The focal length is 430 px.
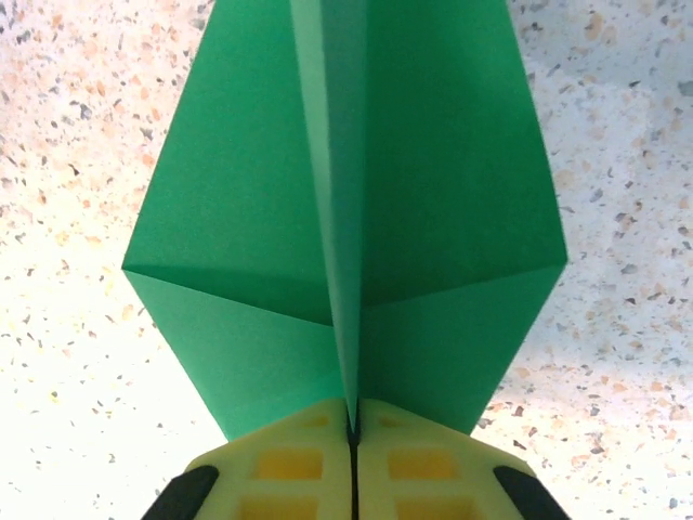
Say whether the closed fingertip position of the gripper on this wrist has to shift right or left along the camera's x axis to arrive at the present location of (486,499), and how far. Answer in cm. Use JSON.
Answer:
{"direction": "right", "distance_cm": 1.6}

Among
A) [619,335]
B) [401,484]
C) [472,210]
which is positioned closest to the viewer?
[401,484]

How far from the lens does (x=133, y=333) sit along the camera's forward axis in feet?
0.389

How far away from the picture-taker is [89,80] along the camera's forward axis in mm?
106

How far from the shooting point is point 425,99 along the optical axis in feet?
0.267

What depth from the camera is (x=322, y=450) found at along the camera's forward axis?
6.8 centimetres

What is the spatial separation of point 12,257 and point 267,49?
0.094 m

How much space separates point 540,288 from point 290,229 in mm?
50

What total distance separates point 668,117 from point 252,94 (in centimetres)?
9.4

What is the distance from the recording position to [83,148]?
0.110 meters

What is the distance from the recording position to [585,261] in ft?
0.345

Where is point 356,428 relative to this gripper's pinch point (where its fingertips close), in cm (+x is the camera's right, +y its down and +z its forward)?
(0.0, -0.6, -1.9)

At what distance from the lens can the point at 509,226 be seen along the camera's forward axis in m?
0.081

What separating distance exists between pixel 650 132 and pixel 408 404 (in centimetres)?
8.4

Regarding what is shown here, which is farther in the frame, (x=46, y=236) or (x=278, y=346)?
(x=46, y=236)

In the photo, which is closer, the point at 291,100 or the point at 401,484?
the point at 401,484

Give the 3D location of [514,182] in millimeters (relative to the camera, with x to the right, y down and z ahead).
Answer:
(32, -16, 81)

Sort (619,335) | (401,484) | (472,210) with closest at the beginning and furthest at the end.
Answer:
1. (401,484)
2. (472,210)
3. (619,335)

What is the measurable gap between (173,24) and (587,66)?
9.9 centimetres

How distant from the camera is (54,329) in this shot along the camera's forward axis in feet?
0.394

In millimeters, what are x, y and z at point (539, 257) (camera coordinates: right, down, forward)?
(37, -1, 81)

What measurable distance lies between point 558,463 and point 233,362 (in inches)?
3.67

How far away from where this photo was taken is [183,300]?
8.3 centimetres

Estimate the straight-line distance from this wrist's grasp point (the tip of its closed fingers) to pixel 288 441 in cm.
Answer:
2.6

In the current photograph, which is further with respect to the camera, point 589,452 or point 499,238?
point 589,452

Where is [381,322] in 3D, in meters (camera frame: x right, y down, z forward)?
(0.007, 0.011, 0.082)

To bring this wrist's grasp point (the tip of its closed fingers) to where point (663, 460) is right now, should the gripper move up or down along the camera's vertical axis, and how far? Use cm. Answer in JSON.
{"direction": "down", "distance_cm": 1.9}
